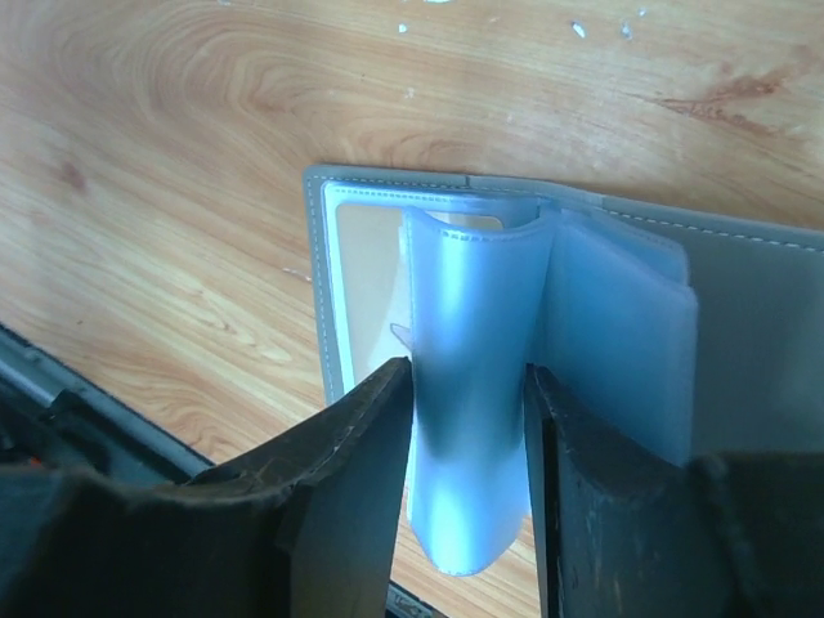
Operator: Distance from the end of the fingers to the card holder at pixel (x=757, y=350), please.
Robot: 7.2 cm
